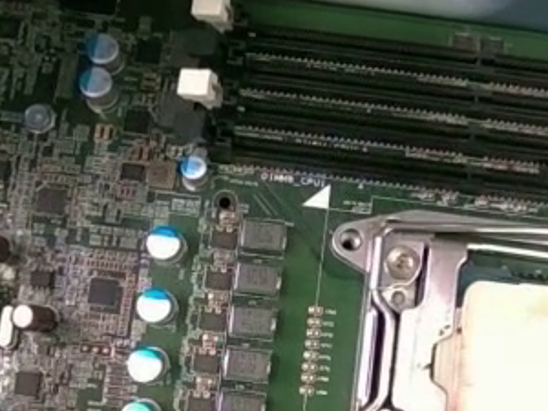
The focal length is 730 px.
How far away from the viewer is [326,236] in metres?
0.18

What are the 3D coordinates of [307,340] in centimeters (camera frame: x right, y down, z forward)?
(0.8, 3.3, 17.7)

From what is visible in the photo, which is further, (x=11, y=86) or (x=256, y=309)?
(x=11, y=86)

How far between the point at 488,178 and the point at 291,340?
0.213 ft

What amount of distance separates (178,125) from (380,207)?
5.5 centimetres

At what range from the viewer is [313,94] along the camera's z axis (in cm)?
18.9

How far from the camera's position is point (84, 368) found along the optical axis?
0.17m

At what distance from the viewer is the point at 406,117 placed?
7.42 inches

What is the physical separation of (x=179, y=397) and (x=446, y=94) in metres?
0.10

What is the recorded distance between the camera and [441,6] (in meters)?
0.20

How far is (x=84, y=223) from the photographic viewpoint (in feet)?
0.60

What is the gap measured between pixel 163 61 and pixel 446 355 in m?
0.10

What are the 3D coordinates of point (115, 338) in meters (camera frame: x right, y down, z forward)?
(-0.039, 0.033, 0.177)

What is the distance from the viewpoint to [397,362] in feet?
0.56

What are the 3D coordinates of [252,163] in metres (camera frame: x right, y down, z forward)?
(-0.005, -0.010, 0.185)

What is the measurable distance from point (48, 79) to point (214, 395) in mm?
92

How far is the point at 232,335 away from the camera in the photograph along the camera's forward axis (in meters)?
0.17

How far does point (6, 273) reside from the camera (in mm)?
181

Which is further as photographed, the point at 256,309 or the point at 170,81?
the point at 170,81

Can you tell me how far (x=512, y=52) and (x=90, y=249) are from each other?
4.79 inches
